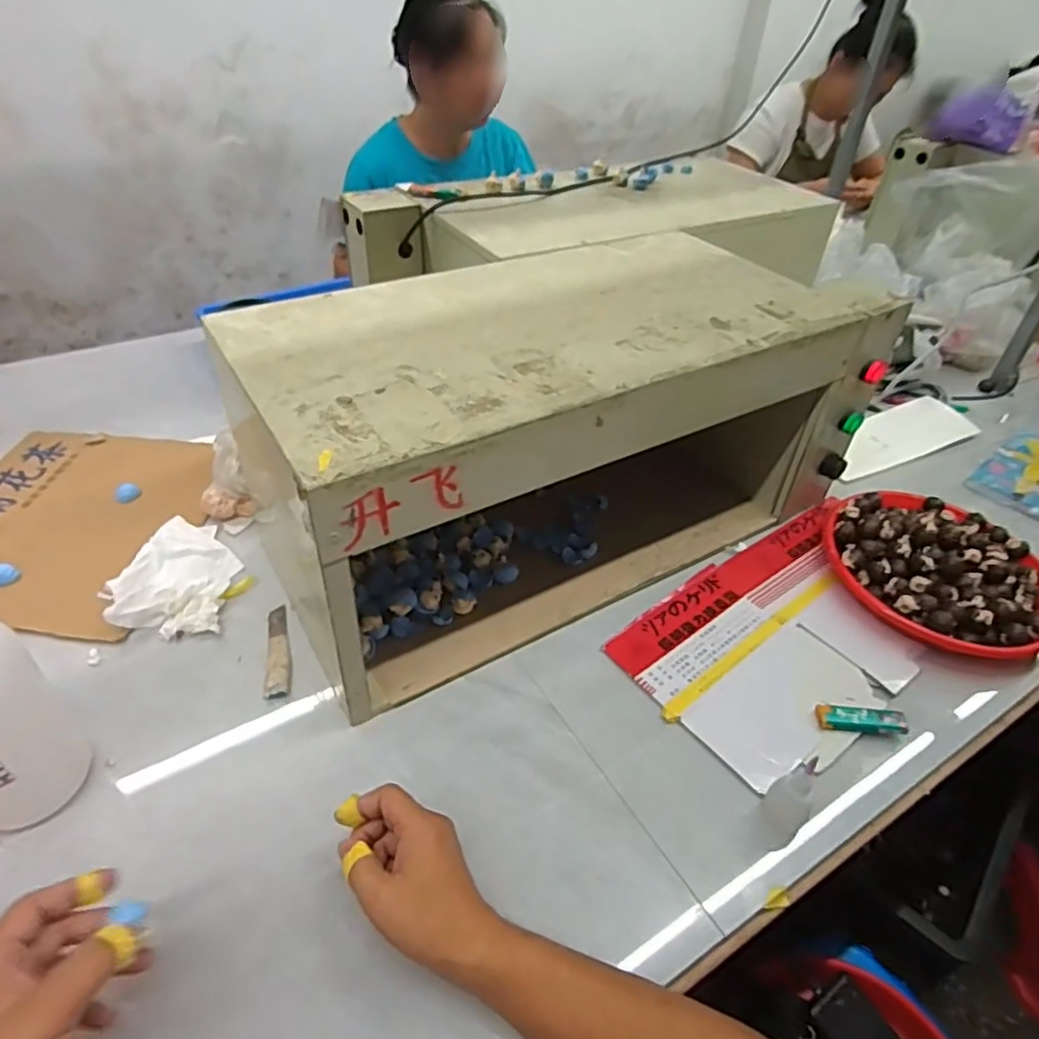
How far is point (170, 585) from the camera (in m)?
0.715
